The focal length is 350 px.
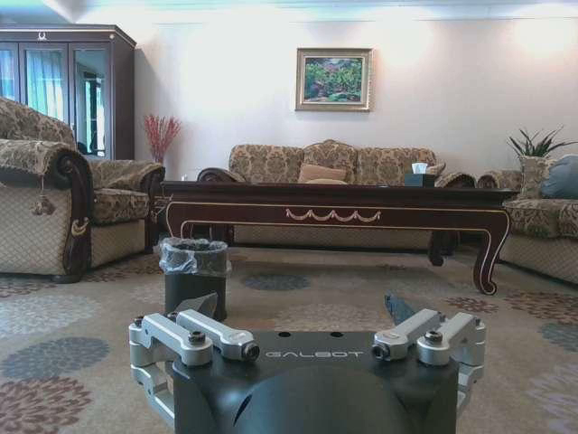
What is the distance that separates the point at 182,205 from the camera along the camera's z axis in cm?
177.5

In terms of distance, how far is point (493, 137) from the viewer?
143.63 inches

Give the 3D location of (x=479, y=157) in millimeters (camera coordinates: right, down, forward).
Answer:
(2035, -647, 3674)

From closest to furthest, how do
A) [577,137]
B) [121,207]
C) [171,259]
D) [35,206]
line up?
[171,259], [35,206], [121,207], [577,137]

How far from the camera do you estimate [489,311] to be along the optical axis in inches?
56.86

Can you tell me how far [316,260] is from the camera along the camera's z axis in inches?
98.51

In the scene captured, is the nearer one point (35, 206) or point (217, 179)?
point (35, 206)

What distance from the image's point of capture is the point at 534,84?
3587 mm

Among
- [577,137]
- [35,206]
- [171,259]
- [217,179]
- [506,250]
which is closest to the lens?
[171,259]

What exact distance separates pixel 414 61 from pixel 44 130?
3.416 meters

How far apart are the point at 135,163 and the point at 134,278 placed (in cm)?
100.8

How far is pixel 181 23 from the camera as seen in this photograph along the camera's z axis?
3.846m

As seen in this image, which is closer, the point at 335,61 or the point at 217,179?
the point at 217,179

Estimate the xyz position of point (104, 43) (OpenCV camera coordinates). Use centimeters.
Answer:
(-179.6, -175.2, 349.1)

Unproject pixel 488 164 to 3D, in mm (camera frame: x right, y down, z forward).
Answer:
(2124, -580, 3662)

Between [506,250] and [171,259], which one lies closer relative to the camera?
[171,259]

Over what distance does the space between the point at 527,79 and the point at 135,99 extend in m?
4.179

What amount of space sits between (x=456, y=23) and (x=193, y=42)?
2.785 metres

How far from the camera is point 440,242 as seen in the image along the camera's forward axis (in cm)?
240.7

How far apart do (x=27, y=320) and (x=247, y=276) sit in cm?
101.9

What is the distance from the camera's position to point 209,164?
3.919 m

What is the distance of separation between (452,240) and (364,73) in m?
1.995

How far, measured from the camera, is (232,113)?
3.869 metres
